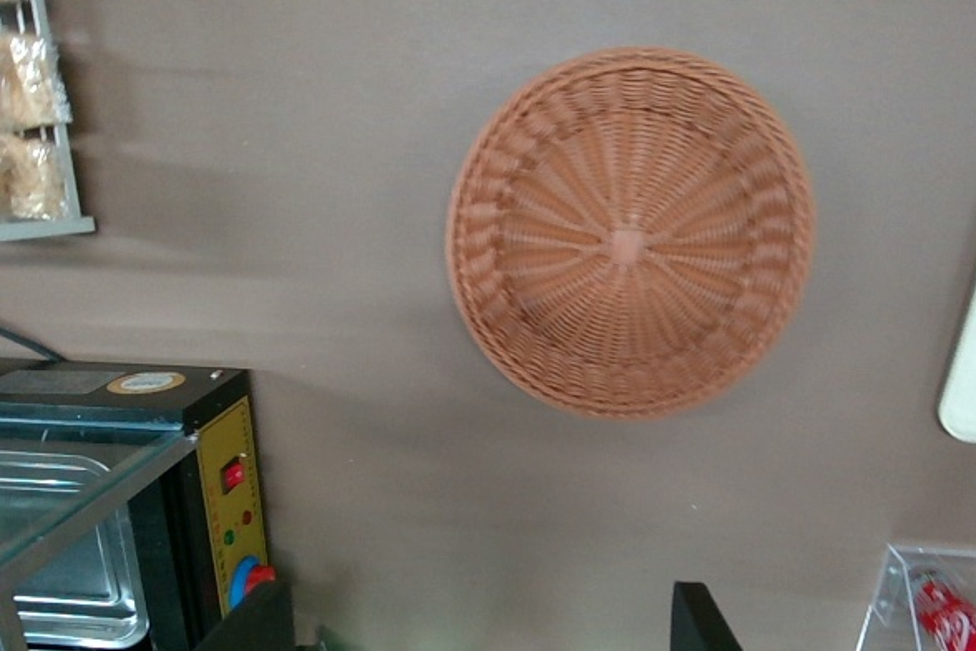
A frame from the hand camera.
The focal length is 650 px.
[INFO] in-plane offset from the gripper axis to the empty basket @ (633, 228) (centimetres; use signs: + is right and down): [10, -12]
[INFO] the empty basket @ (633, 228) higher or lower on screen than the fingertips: higher
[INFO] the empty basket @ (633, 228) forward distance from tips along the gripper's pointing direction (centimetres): 42
